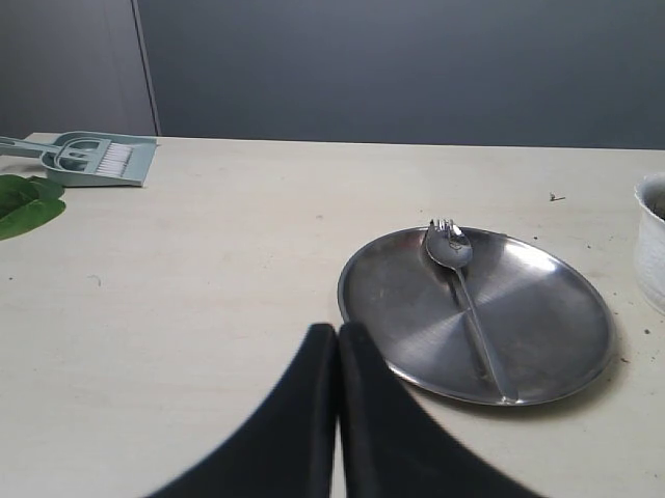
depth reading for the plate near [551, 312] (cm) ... 40.0
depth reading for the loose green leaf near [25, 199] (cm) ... 52.6
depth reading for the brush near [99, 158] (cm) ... 60.1
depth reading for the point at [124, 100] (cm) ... 104.0
